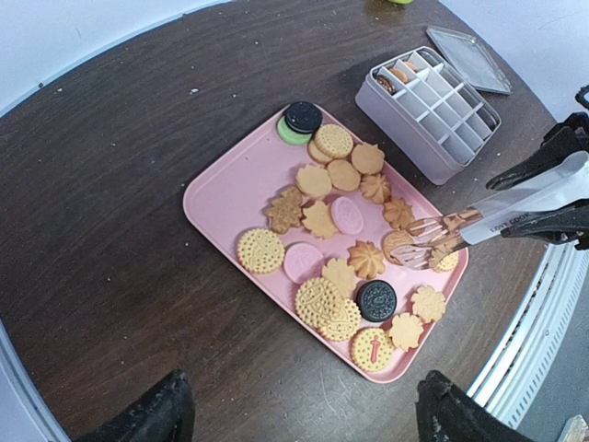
Does the part of the white divided box @ (433,105) lie within pixel columns 0 to width / 2?
No
Would packing the round golden cookie @ (398,241) away shrink the tally of items right of the gripper in the camera's view?
Yes
If you counted objects on each side of the photo's vertical midline, which side's count, left or right, would leave out the round golden cookie @ (398,241)?
Left
